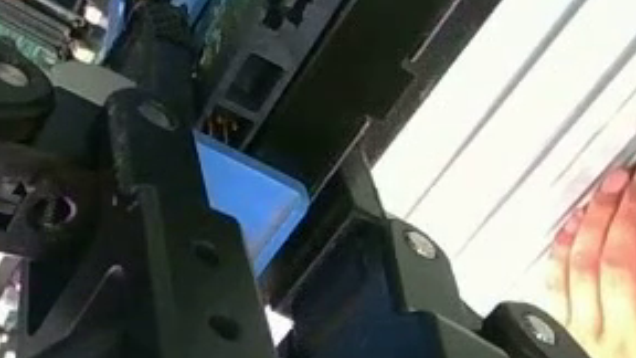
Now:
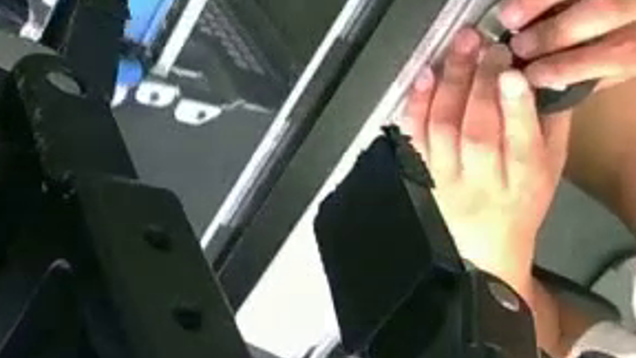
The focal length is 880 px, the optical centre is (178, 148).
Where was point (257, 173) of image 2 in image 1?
hidden
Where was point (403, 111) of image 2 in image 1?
[550, 254]
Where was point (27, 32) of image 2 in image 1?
hidden
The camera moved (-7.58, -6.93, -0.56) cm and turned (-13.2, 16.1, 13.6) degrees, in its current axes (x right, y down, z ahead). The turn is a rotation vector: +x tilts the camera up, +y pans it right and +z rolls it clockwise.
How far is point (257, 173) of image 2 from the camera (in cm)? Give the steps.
In image 1: hidden, so can't triangulate
Depth by eye ~ 28.4 cm
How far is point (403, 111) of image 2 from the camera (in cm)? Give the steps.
In image 1: (550, 254)
Lens distortion: small
With the camera's turn undone = (550, 254) rotated by (13.2, -16.1, -13.6) degrees = (276, -6)
Disparity in x = 276 - 403 = -127 px
Pixels from centre = 276 - 178 = 98 px
Depth = (focal length * move right - pixels from centre * move ahead) / disparity = (880 * (-7.58) - 98 * (-0.56)) / (-127) = (-6670.4 - (-54.88)) / (-127) = -6615.52 / (-127) = 52.1 cm
